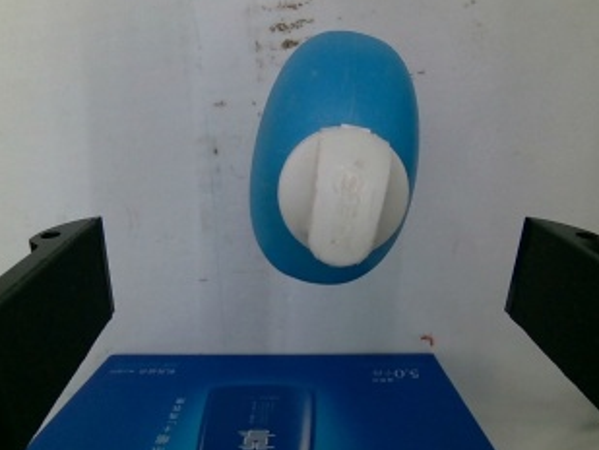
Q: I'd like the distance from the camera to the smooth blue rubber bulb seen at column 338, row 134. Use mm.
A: About 103 millimetres from the camera.
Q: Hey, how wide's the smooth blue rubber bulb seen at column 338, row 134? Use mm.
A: About 49 millimetres, judging by the image.
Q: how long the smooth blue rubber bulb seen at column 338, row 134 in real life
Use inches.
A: close to 3.2 inches
